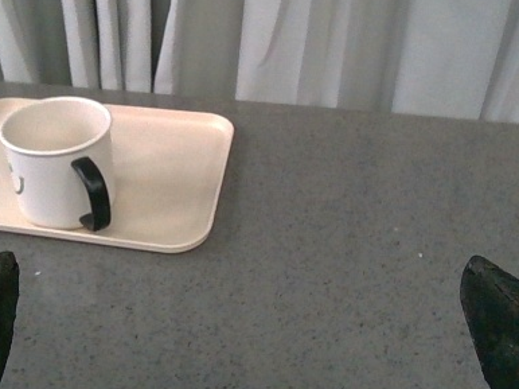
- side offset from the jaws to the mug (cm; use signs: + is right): -12.3
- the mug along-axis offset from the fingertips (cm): 36.9
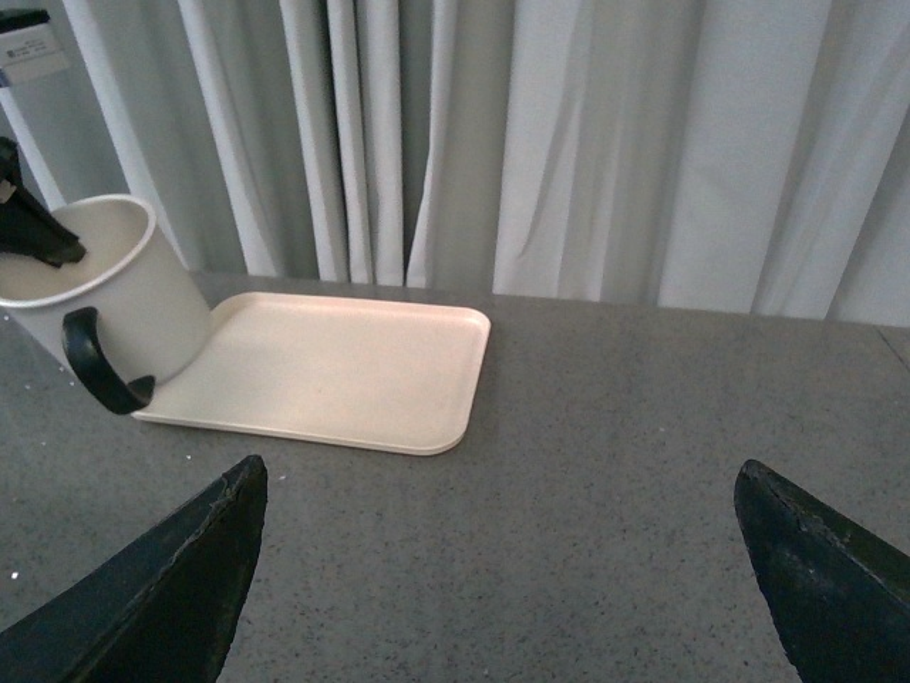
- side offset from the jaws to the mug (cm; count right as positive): -26.3
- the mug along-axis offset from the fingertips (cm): 30.5
